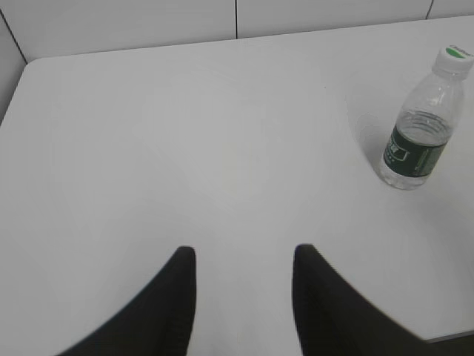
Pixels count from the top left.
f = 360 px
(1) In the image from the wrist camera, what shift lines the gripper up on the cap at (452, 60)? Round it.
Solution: Right 7 inches and up 2 inches
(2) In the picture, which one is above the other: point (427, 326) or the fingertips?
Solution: The fingertips
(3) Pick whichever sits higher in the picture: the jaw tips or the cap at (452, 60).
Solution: The cap at (452, 60)
